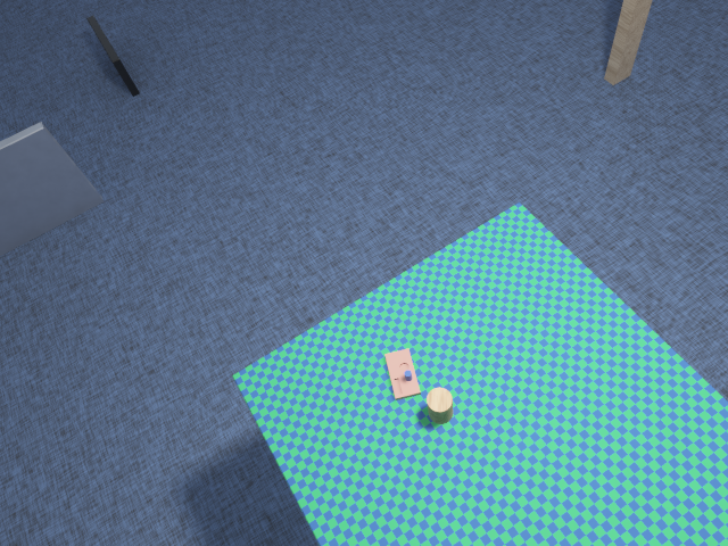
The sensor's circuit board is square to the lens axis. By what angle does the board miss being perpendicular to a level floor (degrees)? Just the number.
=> 57
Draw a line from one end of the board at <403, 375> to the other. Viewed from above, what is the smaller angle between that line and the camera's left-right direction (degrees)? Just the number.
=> 79
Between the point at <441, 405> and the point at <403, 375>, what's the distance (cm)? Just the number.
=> 12
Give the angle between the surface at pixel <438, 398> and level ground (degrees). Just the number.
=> 0
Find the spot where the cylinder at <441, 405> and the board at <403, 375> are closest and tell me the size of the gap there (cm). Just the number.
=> 3
